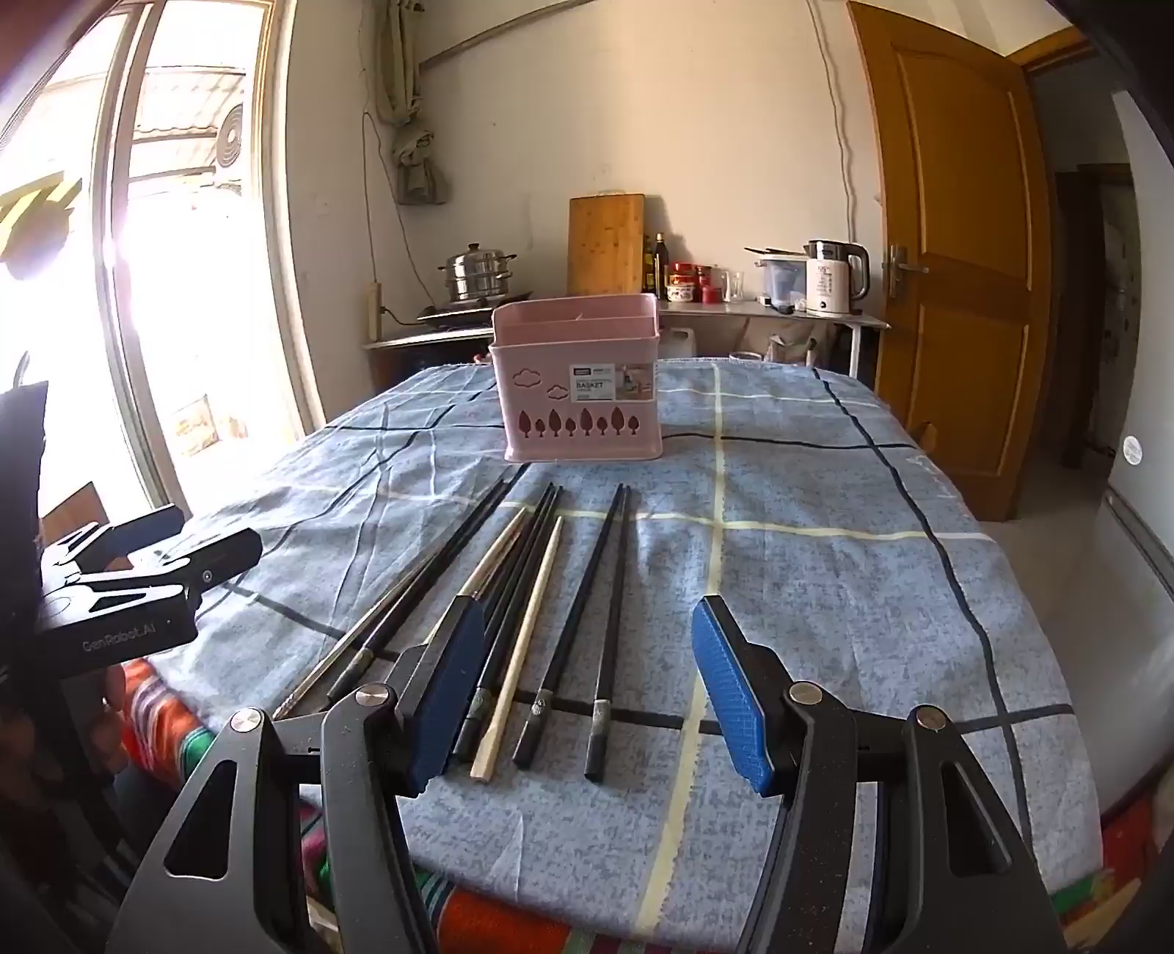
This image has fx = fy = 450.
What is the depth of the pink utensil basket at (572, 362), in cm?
39.6
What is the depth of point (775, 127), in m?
1.192
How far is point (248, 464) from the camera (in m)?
2.455
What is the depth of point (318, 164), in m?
1.102
